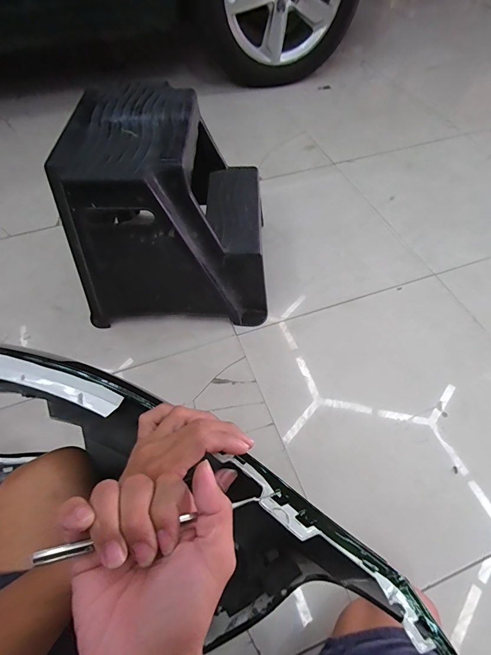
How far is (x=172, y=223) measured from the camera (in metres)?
0.698

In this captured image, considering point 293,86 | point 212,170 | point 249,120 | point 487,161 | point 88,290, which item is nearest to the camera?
point 88,290

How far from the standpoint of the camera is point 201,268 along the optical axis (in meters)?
0.786

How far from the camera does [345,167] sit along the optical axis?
1347mm

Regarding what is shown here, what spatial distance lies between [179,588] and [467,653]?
2.183 feet

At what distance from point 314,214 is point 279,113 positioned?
0.708 meters

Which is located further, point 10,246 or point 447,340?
point 10,246

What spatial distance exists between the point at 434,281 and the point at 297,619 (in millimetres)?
877

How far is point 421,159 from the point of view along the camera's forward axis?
1.376 metres

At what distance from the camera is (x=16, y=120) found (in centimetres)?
146.6

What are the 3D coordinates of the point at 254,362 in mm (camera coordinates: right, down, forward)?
(21, 83, 867)

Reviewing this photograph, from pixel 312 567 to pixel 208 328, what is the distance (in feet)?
1.884

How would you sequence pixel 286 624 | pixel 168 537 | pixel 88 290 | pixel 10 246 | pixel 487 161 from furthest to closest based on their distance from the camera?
pixel 487 161 → pixel 10 246 → pixel 88 290 → pixel 286 624 → pixel 168 537

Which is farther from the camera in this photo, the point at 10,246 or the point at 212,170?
the point at 10,246

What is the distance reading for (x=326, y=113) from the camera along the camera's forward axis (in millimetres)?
1586

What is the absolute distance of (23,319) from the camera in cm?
95.2

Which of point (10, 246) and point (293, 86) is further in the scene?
point (293, 86)

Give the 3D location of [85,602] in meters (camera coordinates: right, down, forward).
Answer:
(-0.086, 0.147, 0.194)

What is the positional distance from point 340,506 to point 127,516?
0.605 m

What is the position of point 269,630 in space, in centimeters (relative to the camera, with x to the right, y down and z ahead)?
(3.8, 48.3, 57.6)

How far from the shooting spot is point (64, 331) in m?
0.904

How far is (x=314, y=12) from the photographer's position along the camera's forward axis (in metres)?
1.586

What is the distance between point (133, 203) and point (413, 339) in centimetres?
72.5
